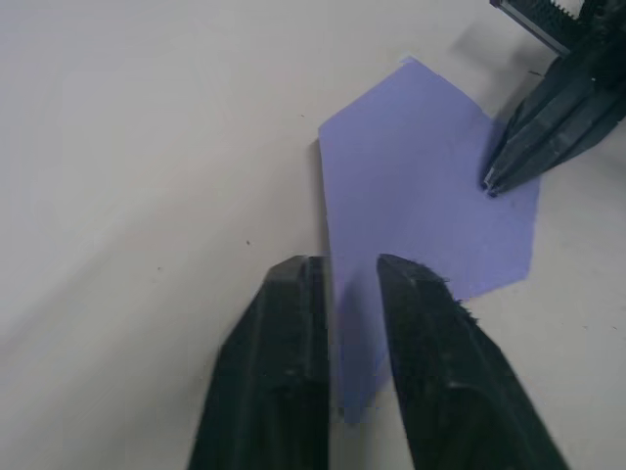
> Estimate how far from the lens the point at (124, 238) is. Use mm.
About 125 mm.
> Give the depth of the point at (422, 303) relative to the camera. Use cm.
About 7.1 cm from the camera.
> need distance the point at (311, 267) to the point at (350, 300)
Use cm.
Approximately 2.9 cm.
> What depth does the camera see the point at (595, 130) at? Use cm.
Its depth is about 13.8 cm.
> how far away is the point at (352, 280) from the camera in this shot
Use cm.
Somewhere near 11.3 cm.
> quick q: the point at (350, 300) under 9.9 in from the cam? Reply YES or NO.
YES
